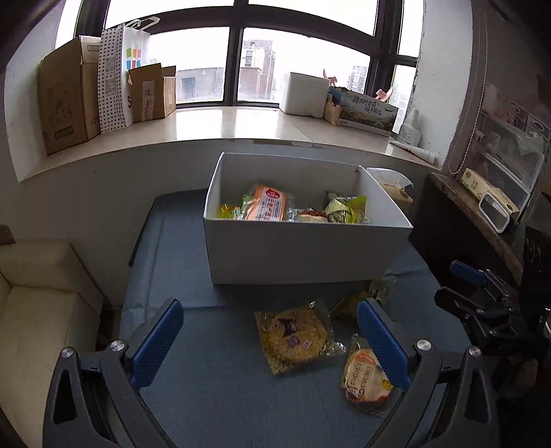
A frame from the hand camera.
Q1. I'd like the distance from the camera to point [114, 253]. [mm] Roughly is fine.
A1. 536

Q2. What's the 3D distance point [160, 278] to point [152, 286] (mm)? Roughly is fine.
A2. 19

Q3. I need to know which is nearer the camera, point [160, 278] or point [179, 189].
A3. point [160, 278]

Q4. In three-dimensional space, how far apart are point [114, 253] and point [179, 189] (mm)? Roughly is fine.
A4. 331

Q5. What is the Euclidean distance between point [308, 300] and point [146, 304] (mm)? Roughly is fine.
A5. 236

Q6. Determine whether point [185, 176] or point [308, 300] is closer to the camera.
A6. point [308, 300]

Q7. Give the depth of point [152, 286] relative to the camera. [mm] Roughly is fine.
A7. 278

